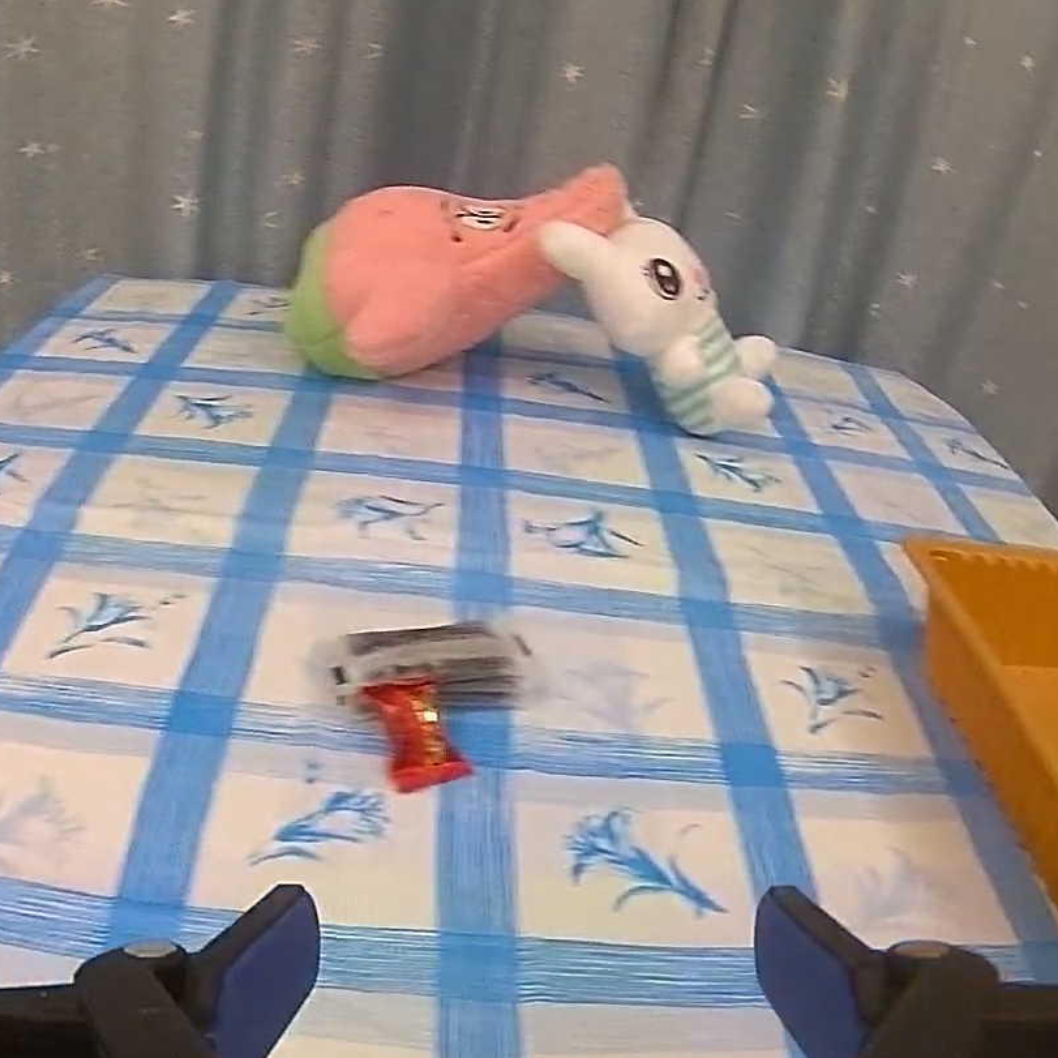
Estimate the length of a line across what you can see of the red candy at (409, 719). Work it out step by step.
Real size ~ 4.5 cm
Endpoints: (394, 679), (435, 784)
Size in pixels = sqrt((435 - 394)**2 + (784 - 679)**2) = 113 px
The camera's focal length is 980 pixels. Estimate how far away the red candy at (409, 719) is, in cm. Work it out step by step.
Distance = focal length * real size / size in pixels = 980 * 4.5 / 113 = 39.0 cm
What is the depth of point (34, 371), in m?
0.597
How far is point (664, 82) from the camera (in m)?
0.720
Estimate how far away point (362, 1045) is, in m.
0.287
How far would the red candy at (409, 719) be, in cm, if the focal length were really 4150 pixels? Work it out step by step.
Distance = focal length * real size / size in pixels = 4150 * 4.5 / 113 = 165.3 cm
